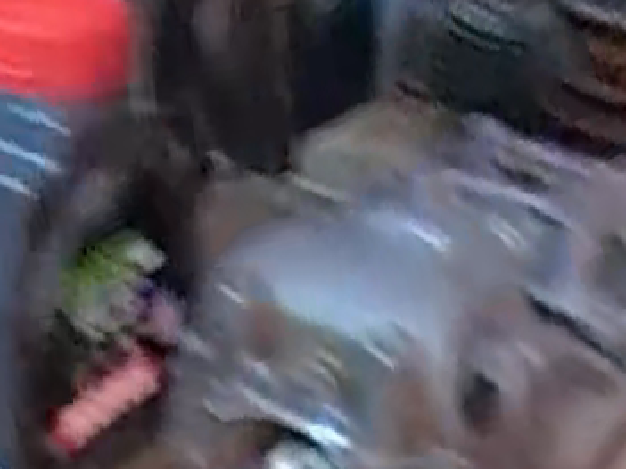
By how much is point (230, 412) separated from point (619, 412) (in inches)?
6.83

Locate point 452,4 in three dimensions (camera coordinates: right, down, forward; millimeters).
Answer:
(88, -145, 882)

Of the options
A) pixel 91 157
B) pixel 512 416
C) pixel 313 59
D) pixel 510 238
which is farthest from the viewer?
pixel 313 59

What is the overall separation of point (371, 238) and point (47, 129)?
13.6cm

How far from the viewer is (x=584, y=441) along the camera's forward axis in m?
0.57

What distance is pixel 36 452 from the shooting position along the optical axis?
0.52 meters

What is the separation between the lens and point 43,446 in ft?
1.70

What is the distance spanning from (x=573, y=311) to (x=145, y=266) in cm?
18.2

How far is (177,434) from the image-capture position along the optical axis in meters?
0.54

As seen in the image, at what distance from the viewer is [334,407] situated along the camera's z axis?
507 millimetres

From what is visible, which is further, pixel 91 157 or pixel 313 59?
pixel 313 59

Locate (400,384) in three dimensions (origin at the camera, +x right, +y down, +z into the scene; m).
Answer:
(0.031, 0.054, 0.502)

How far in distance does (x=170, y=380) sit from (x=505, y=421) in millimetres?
129

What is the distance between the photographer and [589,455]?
22.51 inches

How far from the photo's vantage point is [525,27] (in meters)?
0.84

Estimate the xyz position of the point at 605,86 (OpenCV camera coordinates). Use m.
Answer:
(0.142, -0.072, 0.682)

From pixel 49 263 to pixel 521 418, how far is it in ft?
0.62

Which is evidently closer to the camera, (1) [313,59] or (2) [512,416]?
(2) [512,416]

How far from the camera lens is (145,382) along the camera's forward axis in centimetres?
54.1

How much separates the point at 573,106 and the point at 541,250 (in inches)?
5.07

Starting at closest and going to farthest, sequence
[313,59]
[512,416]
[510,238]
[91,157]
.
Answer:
[91,157] → [512,416] → [510,238] → [313,59]

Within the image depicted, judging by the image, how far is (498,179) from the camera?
617mm
